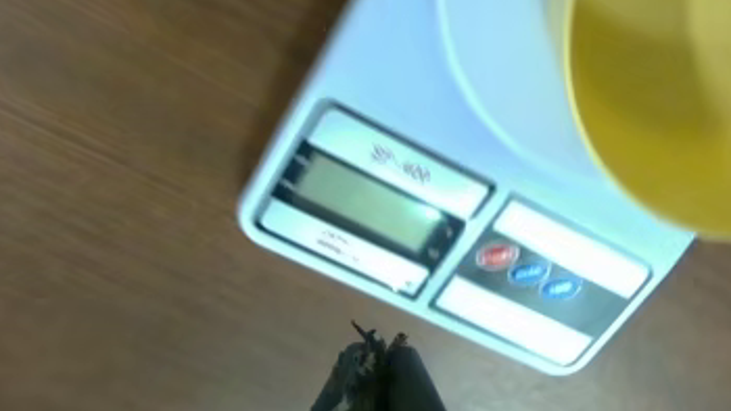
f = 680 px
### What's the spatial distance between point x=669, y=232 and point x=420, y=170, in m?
0.097 m

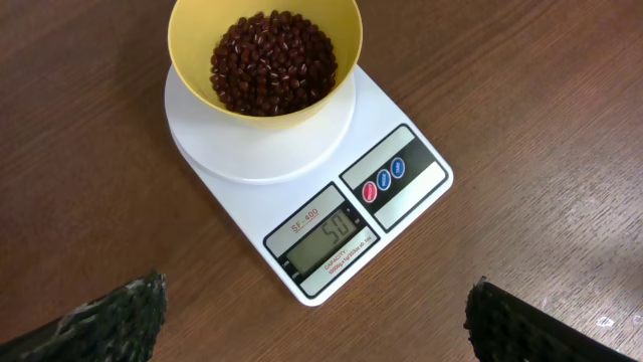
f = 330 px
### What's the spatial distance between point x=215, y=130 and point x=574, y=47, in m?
0.326 m

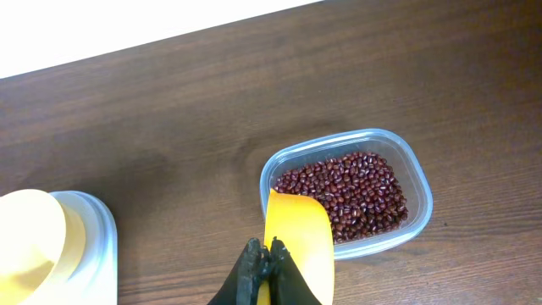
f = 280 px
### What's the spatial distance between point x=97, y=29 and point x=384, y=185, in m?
0.493 m

